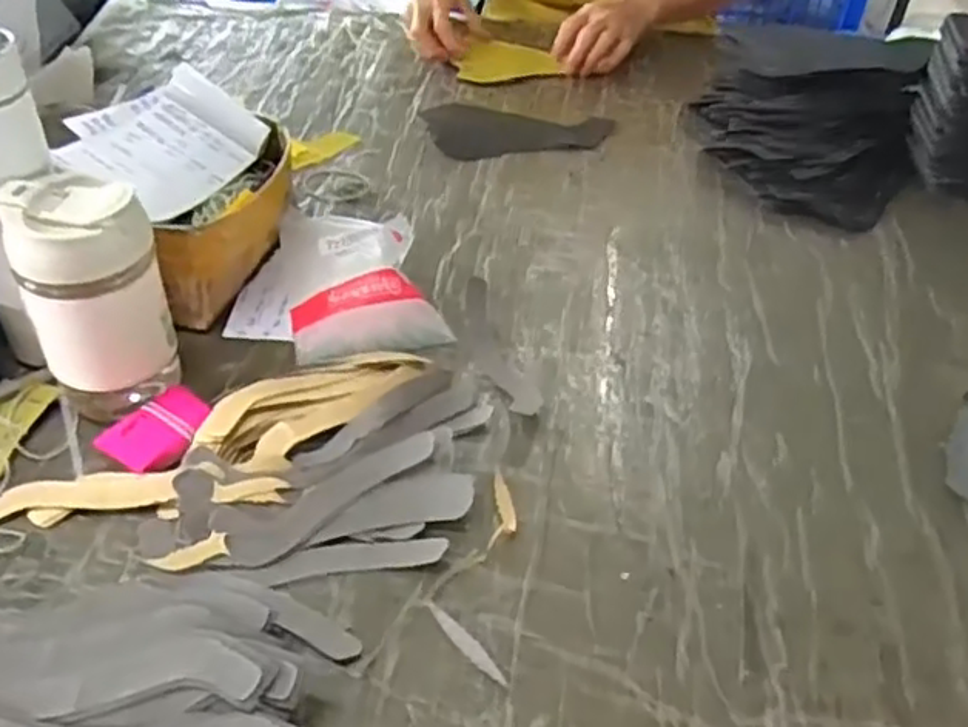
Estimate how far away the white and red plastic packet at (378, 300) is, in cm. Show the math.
Edge pixels: (291, 337), (455, 337)
Physical size ≈ 13.2 cm
Size in the image = 455 - 291 = 164 px
Focal length ≈ 900 px
Distance = focal length * physical size / size in the image = 900 * 13.2 / 164 = 72.4 cm
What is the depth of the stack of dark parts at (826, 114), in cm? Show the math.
Edge pixels: (690, 105), (912, 105)
Physical size ≈ 22.6 cm
Size in the image = 912 - 690 = 222 px
Distance = focal length * physical size / size in the image = 900 * 22.6 / 222 = 91.6 cm
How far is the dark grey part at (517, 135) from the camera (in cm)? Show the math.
Edge pixels: (426, 129), (614, 129)
Physical size ≈ 20.4 cm
Size in the image = 614 - 426 = 188 px
Distance = focal length * physical size / size in the image = 900 * 20.4 / 188 = 97.7 cm
